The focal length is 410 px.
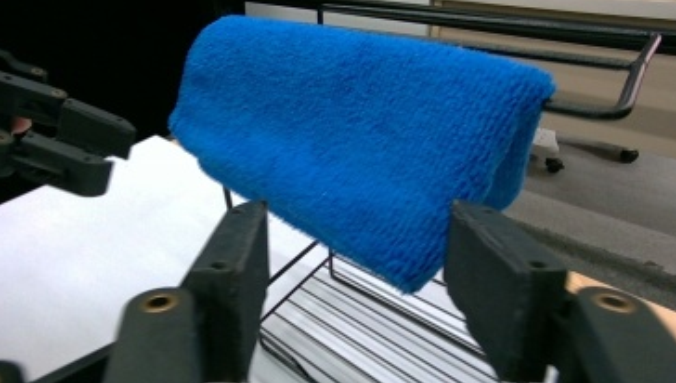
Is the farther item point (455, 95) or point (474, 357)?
point (474, 357)

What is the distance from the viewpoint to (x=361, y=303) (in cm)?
39.4

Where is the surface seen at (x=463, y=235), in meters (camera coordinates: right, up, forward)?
(0.027, -0.010, 0.089)

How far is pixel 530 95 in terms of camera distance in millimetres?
124

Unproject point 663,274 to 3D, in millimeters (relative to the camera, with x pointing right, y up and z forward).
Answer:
(963, -245, 1219)

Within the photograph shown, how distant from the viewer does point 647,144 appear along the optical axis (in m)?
1.176

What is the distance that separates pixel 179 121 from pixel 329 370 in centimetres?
24.2

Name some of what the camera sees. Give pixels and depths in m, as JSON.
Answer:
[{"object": "towel", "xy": [355, 138], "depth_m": 0.153}]

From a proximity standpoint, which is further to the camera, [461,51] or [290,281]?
[290,281]

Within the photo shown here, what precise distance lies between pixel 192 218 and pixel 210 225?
0.032 meters

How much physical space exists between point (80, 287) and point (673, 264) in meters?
1.539

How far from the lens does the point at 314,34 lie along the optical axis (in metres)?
0.168

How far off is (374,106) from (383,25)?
1.393 meters

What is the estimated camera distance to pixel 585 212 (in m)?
1.460

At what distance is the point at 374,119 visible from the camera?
15.0cm

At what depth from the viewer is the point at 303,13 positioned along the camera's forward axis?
1607 mm

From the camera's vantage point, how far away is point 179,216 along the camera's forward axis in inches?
20.12

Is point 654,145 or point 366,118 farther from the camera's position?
point 654,145
